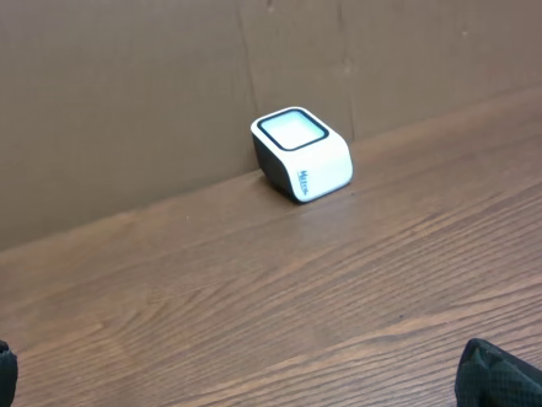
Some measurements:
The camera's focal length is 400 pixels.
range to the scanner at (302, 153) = 49.1 cm
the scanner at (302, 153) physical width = 11.1 cm
